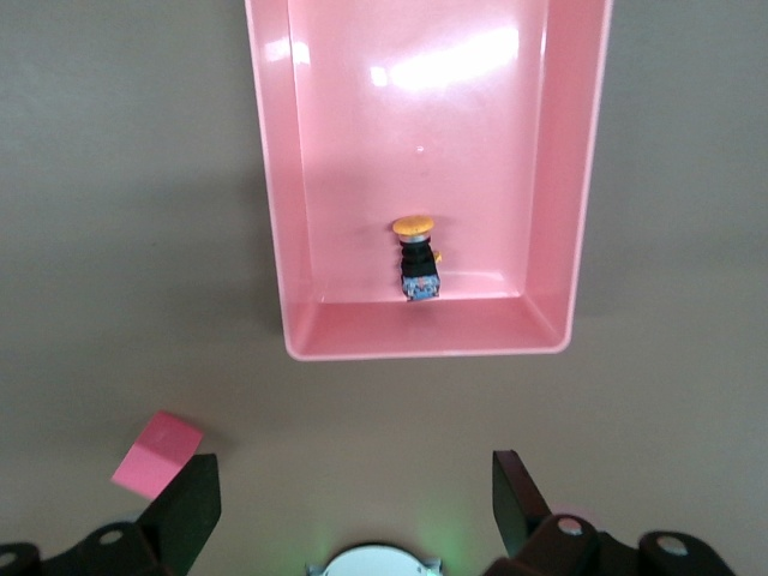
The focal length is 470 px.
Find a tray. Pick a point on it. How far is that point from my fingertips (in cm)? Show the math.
Where the fingertips would meet: pixel (356, 459), depth ≈ 16.4 cm
Tray: pixel (421, 334), depth ≈ 42.8 cm
Forward = object depth - fingertip depth = 42.8 - 16.4 = 26.4 cm
Right of the fingertips ≈ 4.3 cm
Down from the fingertips ≈ -1.9 cm
Straight-line distance = sqrt(forward^2 + right^2 + down^2) = sqrt(26.4^2 + 4.3^2 + (-1.9)^2) = 26.8 cm
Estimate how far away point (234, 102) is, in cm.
41.6
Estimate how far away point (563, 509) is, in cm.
59.6
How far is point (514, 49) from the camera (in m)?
0.400
